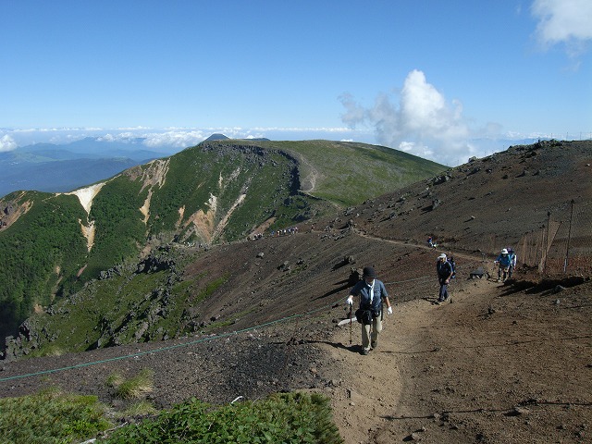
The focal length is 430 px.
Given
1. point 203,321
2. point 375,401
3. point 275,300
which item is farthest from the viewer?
point 203,321

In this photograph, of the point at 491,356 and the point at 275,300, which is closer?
the point at 491,356

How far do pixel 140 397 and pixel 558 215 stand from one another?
32.6 metres

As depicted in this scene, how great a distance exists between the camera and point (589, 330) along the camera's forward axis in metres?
10.5

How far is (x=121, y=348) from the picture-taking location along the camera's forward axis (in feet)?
64.1

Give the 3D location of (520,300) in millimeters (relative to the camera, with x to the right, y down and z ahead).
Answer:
(7632, 2659, 14461)

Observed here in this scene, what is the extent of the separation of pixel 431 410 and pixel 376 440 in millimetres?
1536

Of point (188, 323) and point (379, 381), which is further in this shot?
point (188, 323)

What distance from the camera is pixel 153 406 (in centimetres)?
1027

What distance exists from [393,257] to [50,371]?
2556 centimetres

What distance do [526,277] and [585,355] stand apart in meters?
8.80

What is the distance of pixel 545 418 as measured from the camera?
23.1 ft

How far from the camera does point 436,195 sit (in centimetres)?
5200

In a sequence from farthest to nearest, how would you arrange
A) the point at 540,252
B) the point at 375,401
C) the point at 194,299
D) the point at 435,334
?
the point at 194,299, the point at 540,252, the point at 435,334, the point at 375,401

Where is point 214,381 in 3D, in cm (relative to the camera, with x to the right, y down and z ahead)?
(-219, 426, 1136)

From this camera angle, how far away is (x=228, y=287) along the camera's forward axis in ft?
168

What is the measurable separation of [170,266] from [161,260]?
4231mm

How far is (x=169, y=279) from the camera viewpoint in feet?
206

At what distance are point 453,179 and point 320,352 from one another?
4975cm

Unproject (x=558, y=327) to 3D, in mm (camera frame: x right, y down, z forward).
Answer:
(6884, 2780, 11156)

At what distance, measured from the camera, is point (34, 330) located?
204 ft

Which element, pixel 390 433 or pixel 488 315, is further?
pixel 488 315

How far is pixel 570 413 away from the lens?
279 inches
